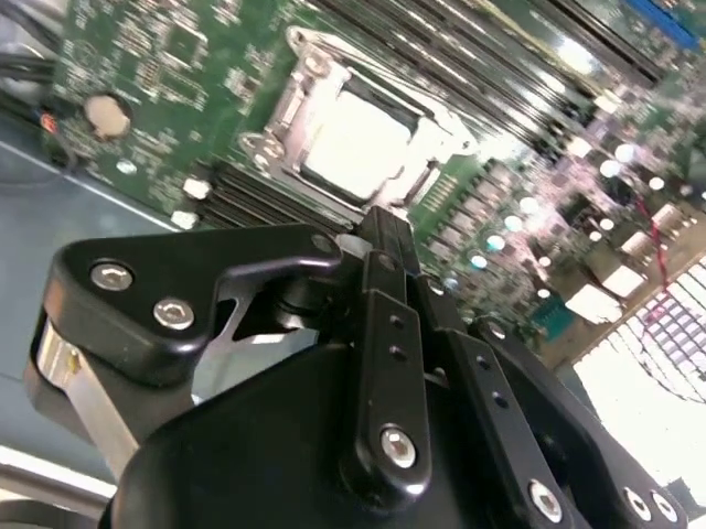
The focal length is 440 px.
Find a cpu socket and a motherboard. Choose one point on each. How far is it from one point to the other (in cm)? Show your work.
Cpu socket: pixel (354, 137), depth ≈ 21.0 cm
Motherboard: pixel (527, 129), depth ≈ 21.1 cm
Offset in the image plane ≈ 8.4 cm
Depth offset = 21.1 - 21.0 = 0.1 cm
Total distance = √(offset in the image plane² + depth offset²) = √(8.4² + 0.1²) = 8.4 cm
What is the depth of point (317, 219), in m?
0.241
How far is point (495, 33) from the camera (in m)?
0.189
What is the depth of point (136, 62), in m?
0.206
